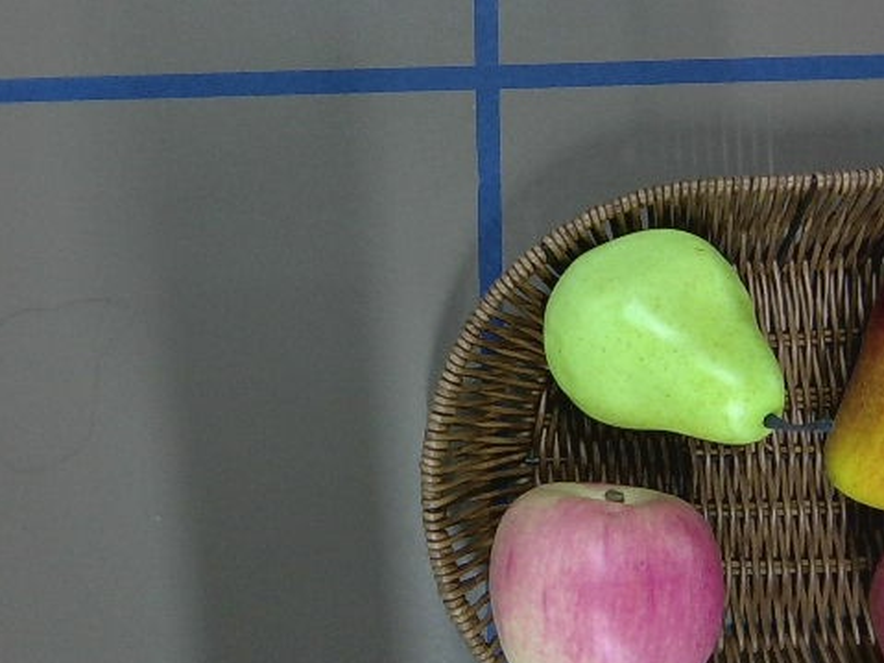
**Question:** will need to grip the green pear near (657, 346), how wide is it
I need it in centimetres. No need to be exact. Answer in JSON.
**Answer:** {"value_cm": 8}

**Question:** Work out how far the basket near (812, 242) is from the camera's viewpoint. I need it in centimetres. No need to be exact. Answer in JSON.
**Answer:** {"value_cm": 34}

